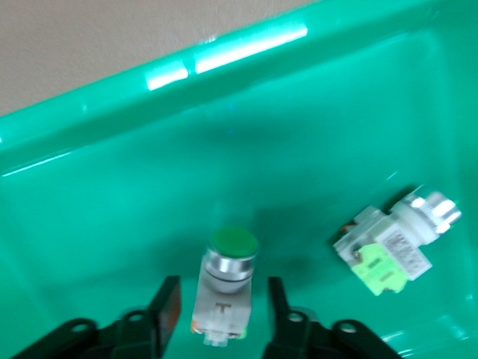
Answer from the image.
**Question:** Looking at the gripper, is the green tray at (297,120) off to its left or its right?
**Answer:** right

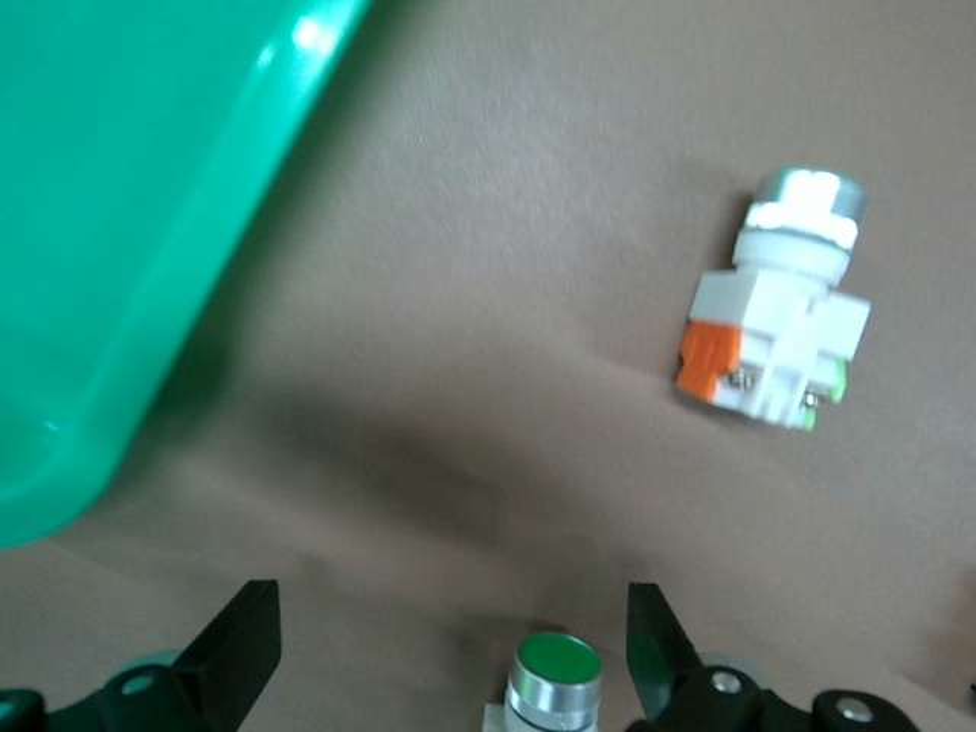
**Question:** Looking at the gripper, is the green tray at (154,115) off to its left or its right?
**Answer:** left

